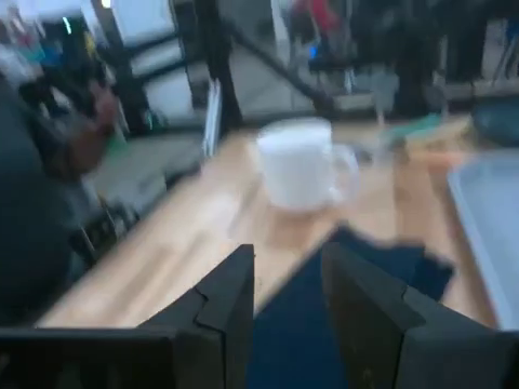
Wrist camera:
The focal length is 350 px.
Estimate how far from the lens the mug seen at (298, 162) is. (Unit: centimetres) Round it. Format: JSON
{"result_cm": 37}
So how far away from us is the napkin seen at (297, 313) in this picture in centimetres? Round it. Format: JSON
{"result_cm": 27}
In order to align with the mug seen at (298, 162), should the arm translate left or right? Format: JSON
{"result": "right"}
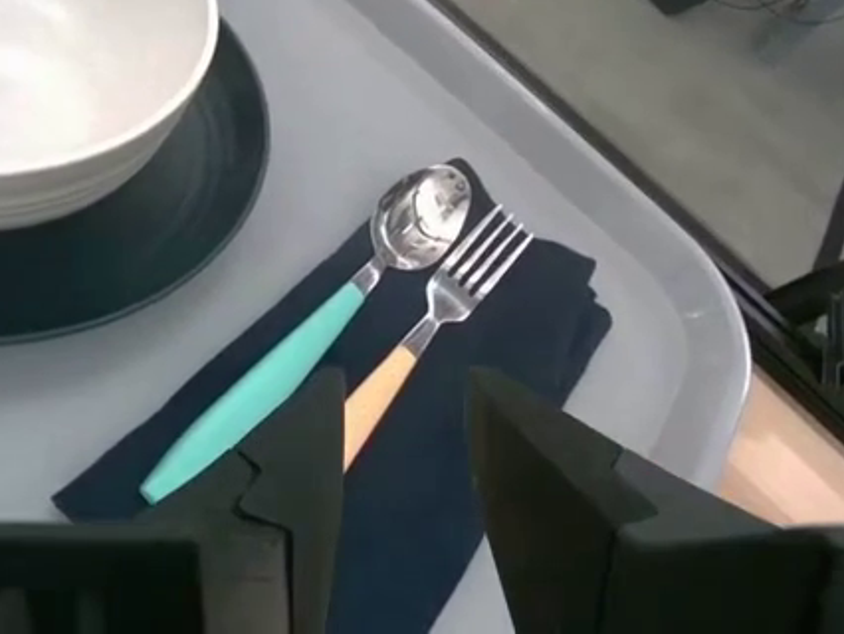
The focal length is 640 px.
Estimate how far from the lens the teal-handled spoon seen at (300, 349) is. (Unit: centimetres) Round it. Format: JSON
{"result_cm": 24}
So how far away from us is the orange-handled fork seen at (444, 288) in this picture in centimetres? Round it. Format: JSON
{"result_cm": 28}
In order to align with the navy napkin seen at (520, 325), should the arm translate left or right? Format: JSON
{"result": "right"}
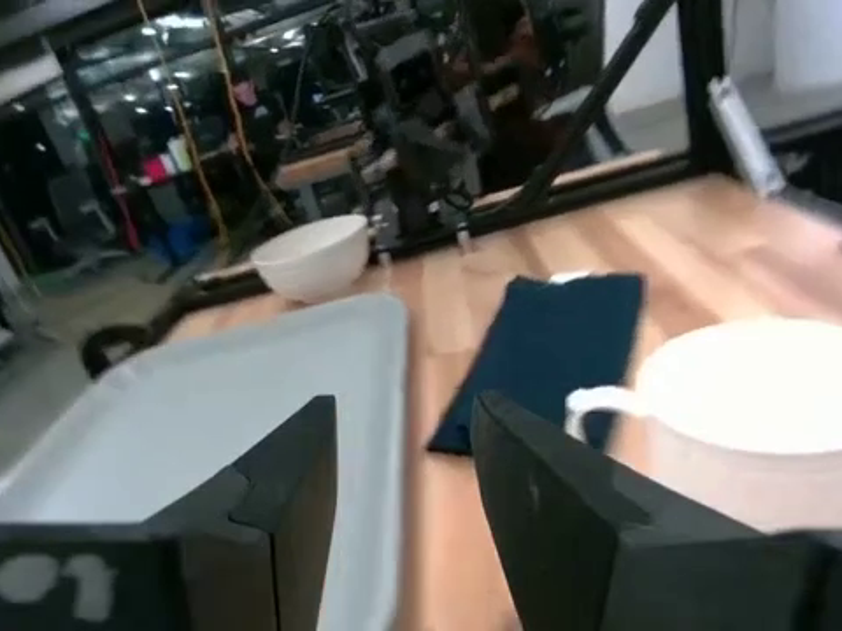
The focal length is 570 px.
Estimate how far from the lens the navy napkin seen at (548, 351) is. (Unit: centimetres) Round it. Format: JSON
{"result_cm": 43}
So how far away from us is the white mug seen at (776, 421) in this picture in centimetres? Round it. Format: JSON
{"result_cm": 19}
In order to align with the white mug seen at (776, 421), should the arm translate left or right? Format: JSON
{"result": "right"}
